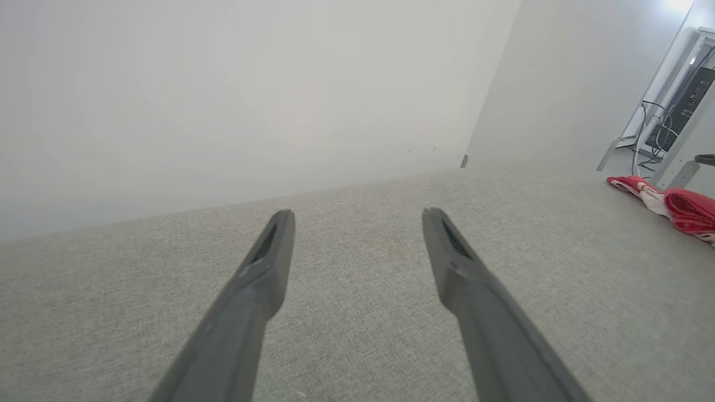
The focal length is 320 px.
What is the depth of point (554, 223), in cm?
33.7
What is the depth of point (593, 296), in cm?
25.1
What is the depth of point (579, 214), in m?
0.368
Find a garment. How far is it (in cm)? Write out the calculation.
Position in the image: (714, 221)
Edges: (682, 232), (702, 195)
Size in the image = √((702 − 682)² + (232 − 195)²) = 42 px
Physical size ≈ 5.1 cm
Distance from the camera = focal length × physical size ÷ size in the image = 320 × 5.1 ÷ 42 = 38.9 cm
